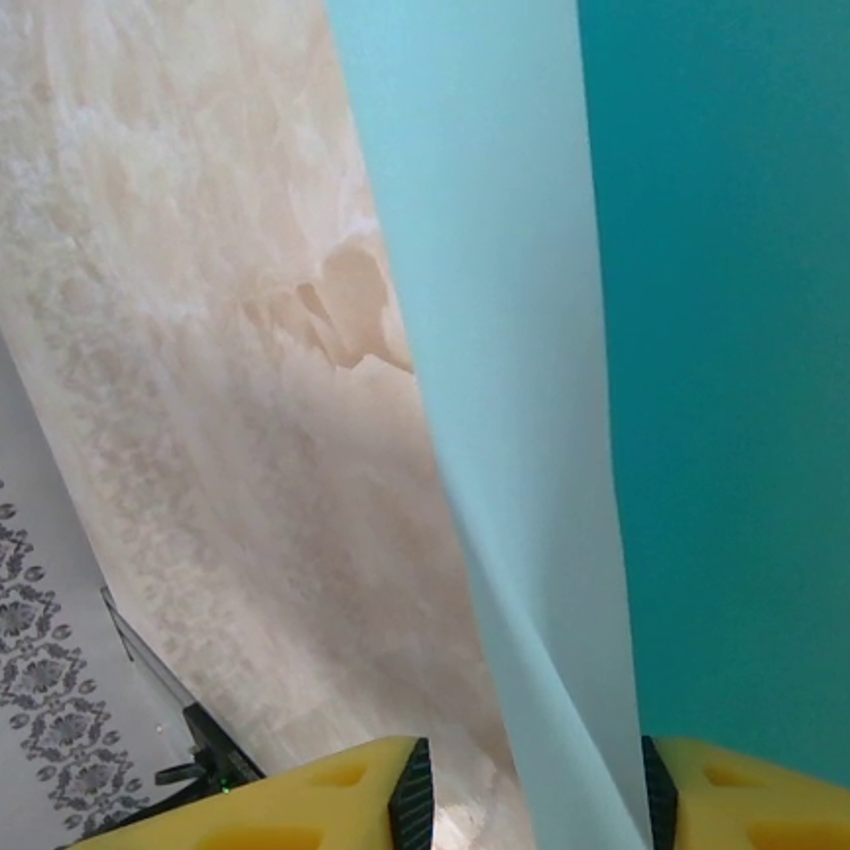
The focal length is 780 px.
Input: As the gripper's camera sees it, which way, up or down, to aim at the turquoise paper at column 752, row 126? Reply in plain English.
Output: Up in the wrist-cam view.
Input: what sideways move puts the gripper in line with the turquoise paper at column 752, row 126? Reply in plain English.
Output: Something like 2.4 cm to the right.
